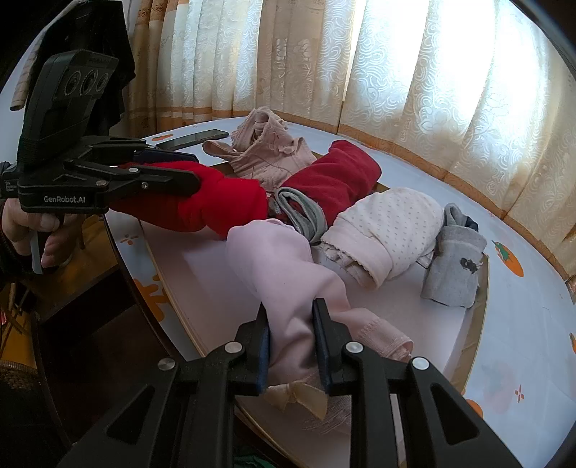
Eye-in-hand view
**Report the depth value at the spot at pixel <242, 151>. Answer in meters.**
0.206 meters

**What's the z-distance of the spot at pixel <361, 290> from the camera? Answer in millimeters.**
153 millimeters

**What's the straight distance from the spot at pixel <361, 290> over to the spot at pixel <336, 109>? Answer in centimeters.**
51.9 centimeters

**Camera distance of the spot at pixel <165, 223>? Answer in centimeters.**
14.1 centimeters

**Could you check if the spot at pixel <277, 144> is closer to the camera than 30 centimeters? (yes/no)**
yes

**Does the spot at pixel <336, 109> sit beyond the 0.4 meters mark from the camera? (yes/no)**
yes

